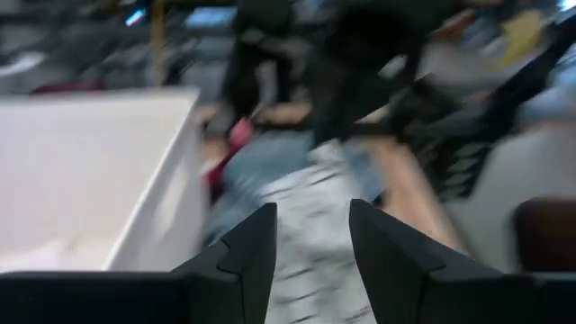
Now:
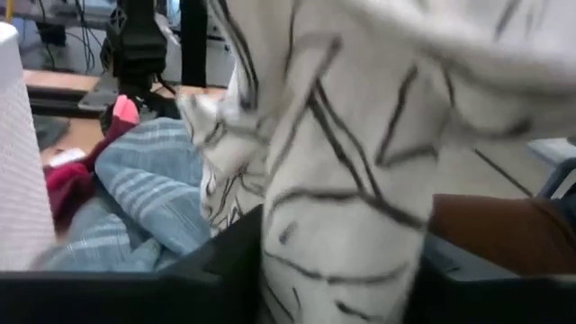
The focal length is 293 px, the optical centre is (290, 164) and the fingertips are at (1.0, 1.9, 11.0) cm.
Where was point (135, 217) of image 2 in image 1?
[249, 203]
